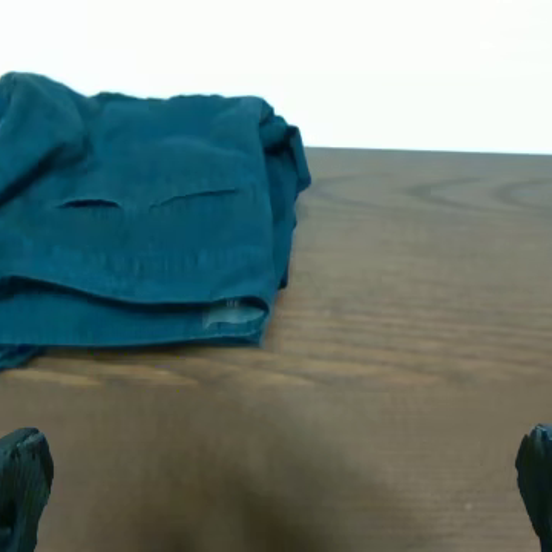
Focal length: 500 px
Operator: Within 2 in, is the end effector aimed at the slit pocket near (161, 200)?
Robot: No.
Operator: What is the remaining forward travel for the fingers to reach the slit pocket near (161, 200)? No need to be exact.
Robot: 0.24 m.
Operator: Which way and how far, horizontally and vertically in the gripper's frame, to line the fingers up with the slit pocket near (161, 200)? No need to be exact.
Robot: Left 0.08 m / down 0.03 m.
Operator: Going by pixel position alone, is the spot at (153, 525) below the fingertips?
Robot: Yes.
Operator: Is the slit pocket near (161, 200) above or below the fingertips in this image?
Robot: Above.
